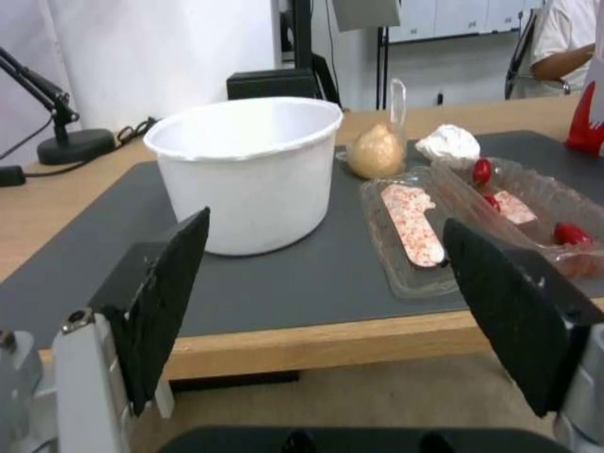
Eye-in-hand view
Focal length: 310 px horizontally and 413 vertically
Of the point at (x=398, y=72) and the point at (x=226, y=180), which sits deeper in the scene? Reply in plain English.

Farther: the point at (x=398, y=72)

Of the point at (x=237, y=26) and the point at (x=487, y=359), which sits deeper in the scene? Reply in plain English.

Farther: the point at (x=487, y=359)

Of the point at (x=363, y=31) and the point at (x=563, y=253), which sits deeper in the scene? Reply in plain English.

Farther: the point at (x=363, y=31)

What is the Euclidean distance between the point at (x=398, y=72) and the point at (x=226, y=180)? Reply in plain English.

Approximately 296.3cm.

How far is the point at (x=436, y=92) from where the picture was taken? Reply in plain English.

It's 295.8cm away.

